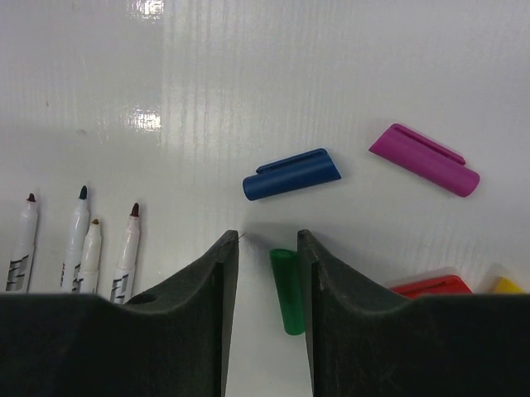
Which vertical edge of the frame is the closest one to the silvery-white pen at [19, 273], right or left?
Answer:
Left
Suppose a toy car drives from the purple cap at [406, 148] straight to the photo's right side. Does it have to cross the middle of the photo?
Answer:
No
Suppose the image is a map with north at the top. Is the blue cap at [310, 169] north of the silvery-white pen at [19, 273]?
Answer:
Yes
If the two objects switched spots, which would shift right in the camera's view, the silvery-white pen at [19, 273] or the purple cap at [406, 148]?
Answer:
The silvery-white pen
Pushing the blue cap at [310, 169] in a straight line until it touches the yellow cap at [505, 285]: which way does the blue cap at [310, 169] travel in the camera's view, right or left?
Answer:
Right
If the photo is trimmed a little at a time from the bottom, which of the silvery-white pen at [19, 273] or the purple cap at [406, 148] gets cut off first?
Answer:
The silvery-white pen
